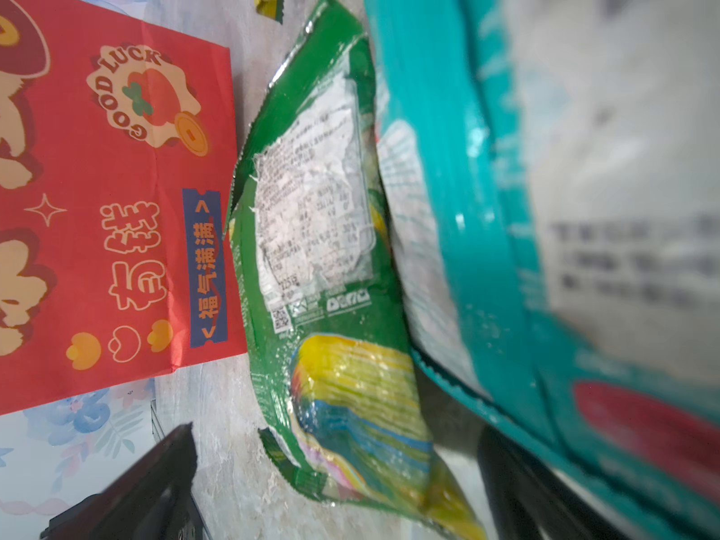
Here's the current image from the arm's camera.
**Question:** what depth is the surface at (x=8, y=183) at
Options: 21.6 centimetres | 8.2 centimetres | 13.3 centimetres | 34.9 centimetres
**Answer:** 13.3 centimetres

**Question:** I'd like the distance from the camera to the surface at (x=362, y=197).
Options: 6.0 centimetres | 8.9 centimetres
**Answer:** 8.9 centimetres

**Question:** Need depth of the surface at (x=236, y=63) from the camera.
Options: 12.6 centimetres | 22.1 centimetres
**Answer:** 22.1 centimetres

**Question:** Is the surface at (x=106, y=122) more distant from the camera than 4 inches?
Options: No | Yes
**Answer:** Yes

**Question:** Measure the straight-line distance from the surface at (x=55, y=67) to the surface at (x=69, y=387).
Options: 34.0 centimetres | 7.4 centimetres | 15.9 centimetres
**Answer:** 15.9 centimetres

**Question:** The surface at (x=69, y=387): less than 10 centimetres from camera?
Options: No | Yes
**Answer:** No

